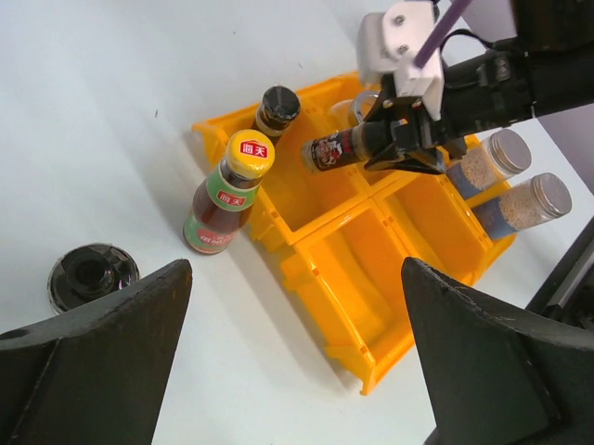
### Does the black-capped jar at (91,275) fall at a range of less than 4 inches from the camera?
no

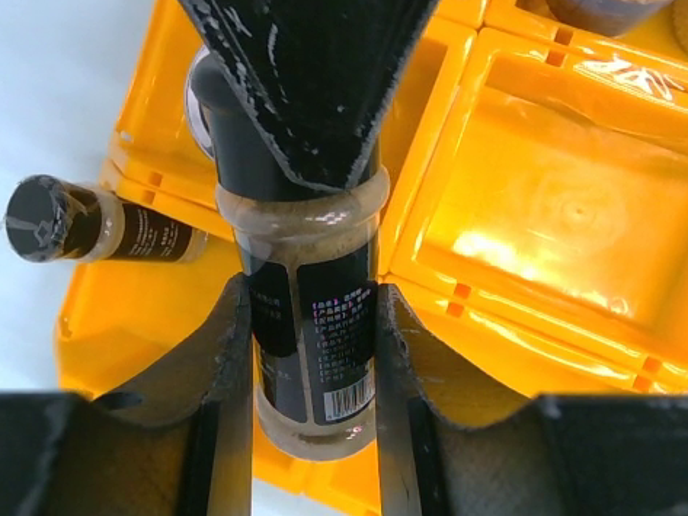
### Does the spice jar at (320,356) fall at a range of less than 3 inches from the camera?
no

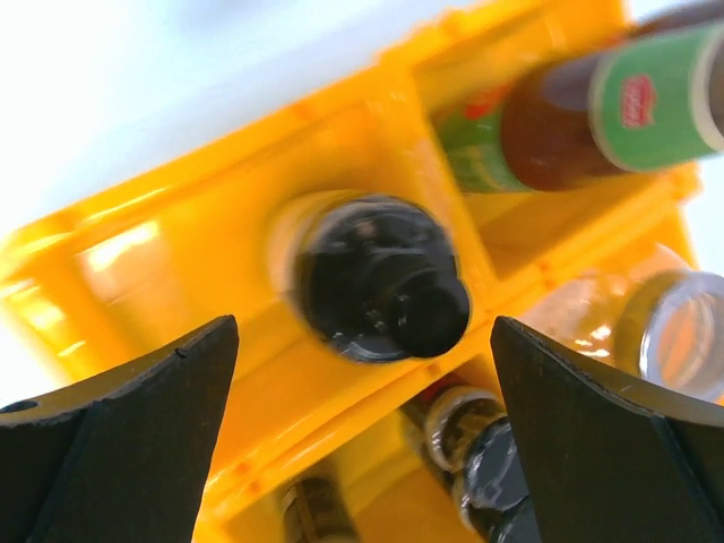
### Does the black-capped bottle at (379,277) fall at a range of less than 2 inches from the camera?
no

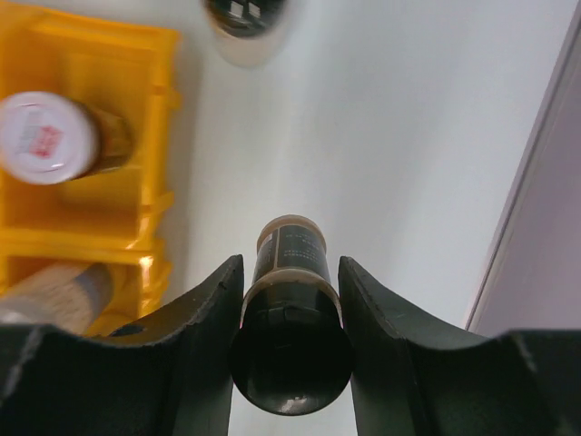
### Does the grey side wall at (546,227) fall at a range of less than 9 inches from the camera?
no

